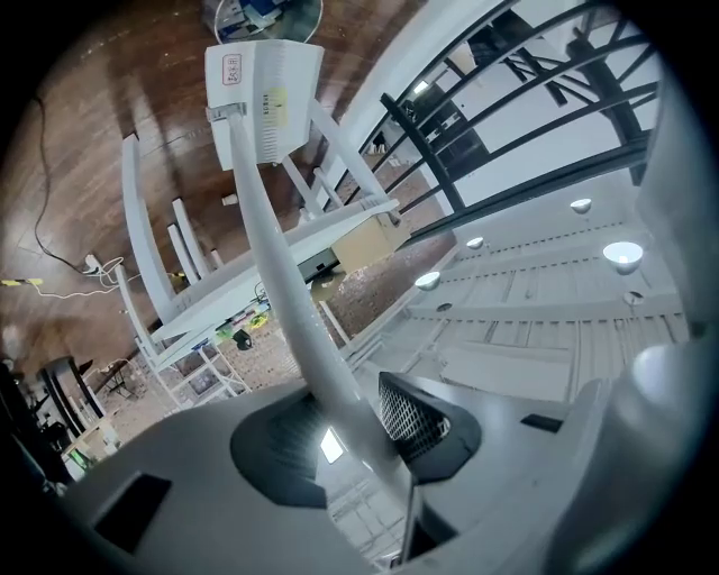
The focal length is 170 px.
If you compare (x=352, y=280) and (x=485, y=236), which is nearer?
(x=352, y=280)

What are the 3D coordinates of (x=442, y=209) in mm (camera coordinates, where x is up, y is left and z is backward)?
(2914, -3116, -5799)

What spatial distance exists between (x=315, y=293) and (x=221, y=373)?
3390mm

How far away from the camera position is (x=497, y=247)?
4759 mm

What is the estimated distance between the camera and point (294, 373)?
317.4 cm

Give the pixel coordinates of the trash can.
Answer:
(264, 14)

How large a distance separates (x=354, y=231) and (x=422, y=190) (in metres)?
6.202

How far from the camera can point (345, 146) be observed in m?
0.558

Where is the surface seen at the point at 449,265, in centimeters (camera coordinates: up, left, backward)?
(73.8, -326.5, -575.3)

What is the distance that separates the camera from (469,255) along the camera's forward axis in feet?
18.934

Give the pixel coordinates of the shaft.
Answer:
(274, 257)

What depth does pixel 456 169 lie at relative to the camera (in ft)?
14.678

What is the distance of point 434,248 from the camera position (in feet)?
17.868

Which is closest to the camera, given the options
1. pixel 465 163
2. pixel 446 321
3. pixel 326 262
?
pixel 326 262

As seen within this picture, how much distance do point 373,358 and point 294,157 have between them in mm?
3776

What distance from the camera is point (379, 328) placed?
4.050 meters

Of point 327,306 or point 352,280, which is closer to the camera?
point 327,306

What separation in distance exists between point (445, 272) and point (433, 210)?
7.495ft

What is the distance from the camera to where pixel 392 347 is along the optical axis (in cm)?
352.3
